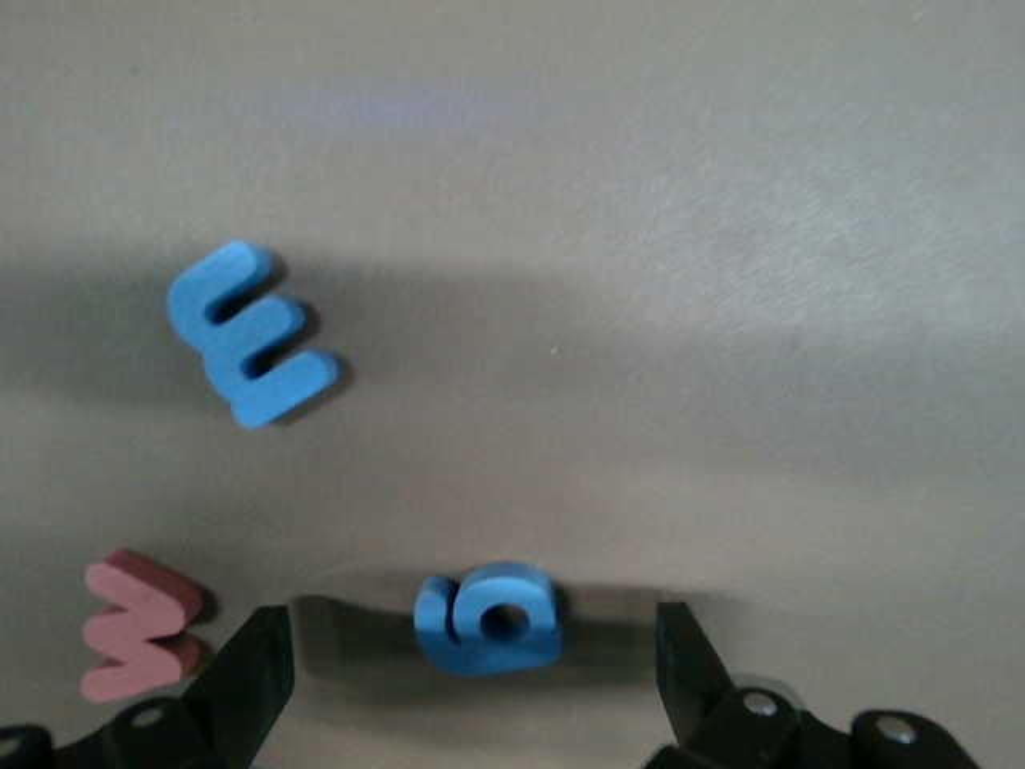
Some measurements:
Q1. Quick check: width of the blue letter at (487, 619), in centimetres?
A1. Something like 3.4cm.

